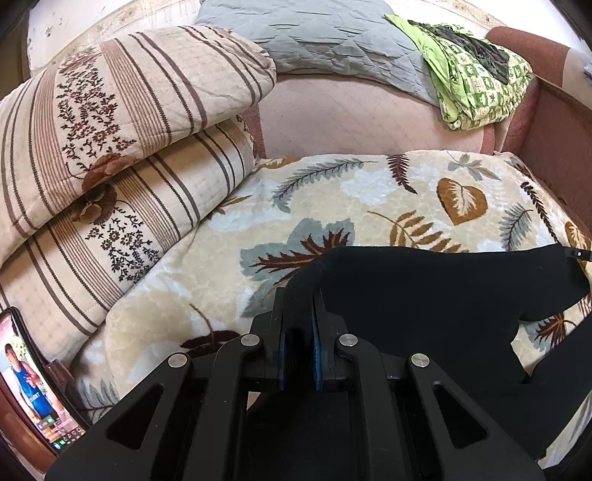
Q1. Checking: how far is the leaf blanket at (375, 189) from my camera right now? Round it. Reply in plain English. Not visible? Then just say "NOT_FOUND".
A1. In camera coordinates, the leaf blanket at (375, 189) has a depth of 14 in.

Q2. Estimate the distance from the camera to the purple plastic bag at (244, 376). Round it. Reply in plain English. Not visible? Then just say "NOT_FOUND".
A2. NOT_FOUND

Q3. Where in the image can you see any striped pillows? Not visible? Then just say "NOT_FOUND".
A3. (120, 144)

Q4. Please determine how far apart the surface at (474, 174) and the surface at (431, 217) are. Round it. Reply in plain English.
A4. distance from the surface at (474, 174) to the surface at (431, 217) is roughly 10 in

